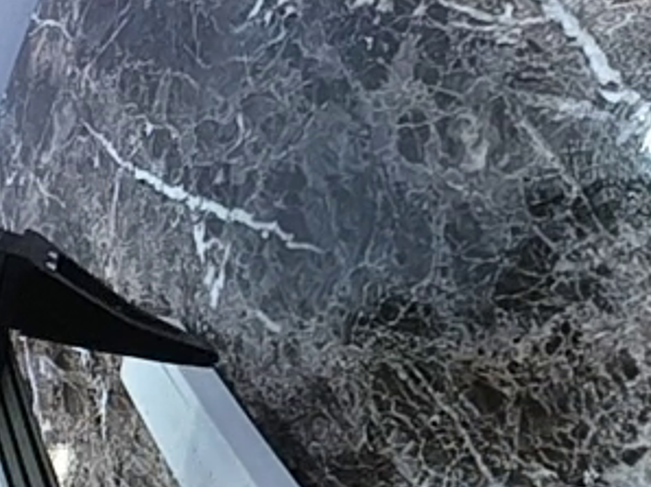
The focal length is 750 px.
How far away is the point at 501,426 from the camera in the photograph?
0.645 feet

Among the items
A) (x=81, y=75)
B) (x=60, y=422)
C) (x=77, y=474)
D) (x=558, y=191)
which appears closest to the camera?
(x=558, y=191)

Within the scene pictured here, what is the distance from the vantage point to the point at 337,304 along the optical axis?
257mm

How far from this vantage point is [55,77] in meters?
0.558

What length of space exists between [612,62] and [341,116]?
4.36 inches

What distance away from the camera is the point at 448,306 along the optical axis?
0.717ft

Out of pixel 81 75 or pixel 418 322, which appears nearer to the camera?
pixel 418 322

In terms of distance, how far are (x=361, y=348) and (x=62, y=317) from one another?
96 millimetres

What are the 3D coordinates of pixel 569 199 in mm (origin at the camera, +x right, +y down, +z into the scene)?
(65, -12, 192)

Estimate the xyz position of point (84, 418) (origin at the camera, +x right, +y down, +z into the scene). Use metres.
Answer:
(-0.139, 0.099, 0.407)

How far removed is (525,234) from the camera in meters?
0.202

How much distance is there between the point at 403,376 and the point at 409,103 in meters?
0.089

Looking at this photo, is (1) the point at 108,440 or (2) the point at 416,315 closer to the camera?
(2) the point at 416,315

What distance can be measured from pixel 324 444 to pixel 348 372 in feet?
0.090

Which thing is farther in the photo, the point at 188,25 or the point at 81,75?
the point at 81,75

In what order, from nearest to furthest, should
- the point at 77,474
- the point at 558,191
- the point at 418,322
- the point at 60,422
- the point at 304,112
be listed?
the point at 558,191, the point at 418,322, the point at 304,112, the point at 77,474, the point at 60,422

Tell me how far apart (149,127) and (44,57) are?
0.259m

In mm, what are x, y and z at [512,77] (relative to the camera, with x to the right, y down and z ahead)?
(55, -49, 213)

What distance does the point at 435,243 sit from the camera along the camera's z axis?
0.743 ft

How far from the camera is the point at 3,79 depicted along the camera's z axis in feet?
2.345

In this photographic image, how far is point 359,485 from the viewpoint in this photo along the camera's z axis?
0.768 feet

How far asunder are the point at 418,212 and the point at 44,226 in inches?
14.16

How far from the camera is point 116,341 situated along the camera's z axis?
21.6 centimetres
